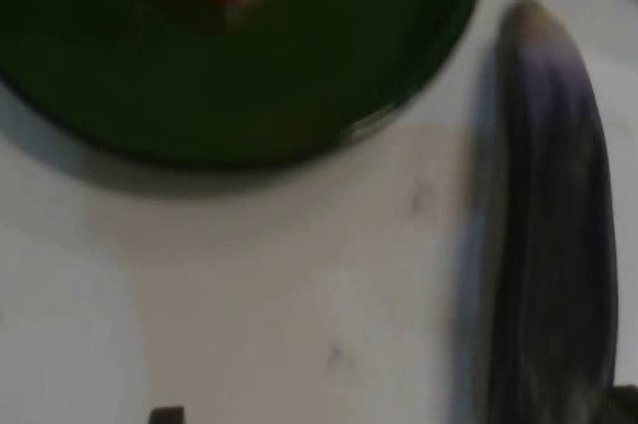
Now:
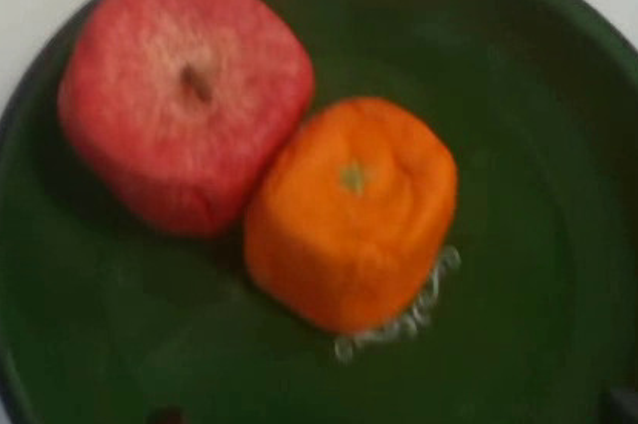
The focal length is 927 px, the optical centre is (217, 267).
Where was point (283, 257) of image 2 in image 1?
out of view
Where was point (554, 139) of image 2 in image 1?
out of view
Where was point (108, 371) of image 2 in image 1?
[66, 60]
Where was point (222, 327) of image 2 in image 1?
[141, 15]
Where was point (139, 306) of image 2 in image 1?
[76, 13]
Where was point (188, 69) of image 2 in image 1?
out of view
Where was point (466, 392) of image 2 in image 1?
[325, 18]
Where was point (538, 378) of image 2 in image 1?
out of view
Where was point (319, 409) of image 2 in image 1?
[225, 54]
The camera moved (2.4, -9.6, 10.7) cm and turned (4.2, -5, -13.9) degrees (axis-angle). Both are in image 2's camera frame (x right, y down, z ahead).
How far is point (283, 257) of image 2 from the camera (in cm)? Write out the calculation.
Match in image 1: out of view, so can't triangulate
Depth ≈ 26.7 cm
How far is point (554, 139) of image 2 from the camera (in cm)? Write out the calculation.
Match in image 1: out of view, so can't triangulate
Depth ≈ 30.7 cm
